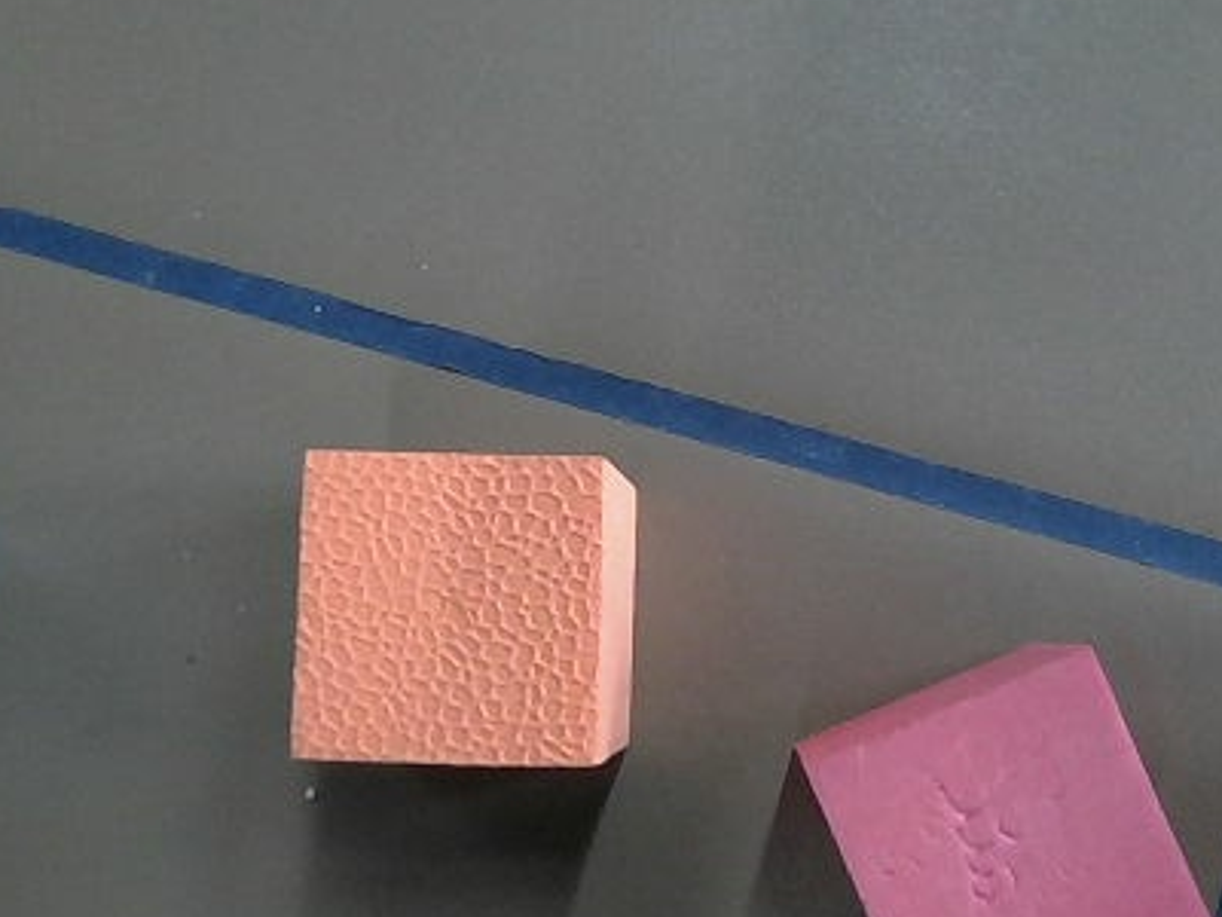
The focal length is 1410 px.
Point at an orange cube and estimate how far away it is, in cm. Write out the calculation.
Location: (465, 579)
Endpoints: (460, 761), (468, 456)
Apparent span = √((468 - 460)² + (761 - 456)²) = 305 px
Real span ≈ 5.9 cm
Depth = focal length · real span / apparent span = 1410 · 5.9 / 305 = 27.3 cm
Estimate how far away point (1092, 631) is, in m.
0.326
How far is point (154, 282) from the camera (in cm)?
33.9
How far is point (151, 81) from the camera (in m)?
0.341
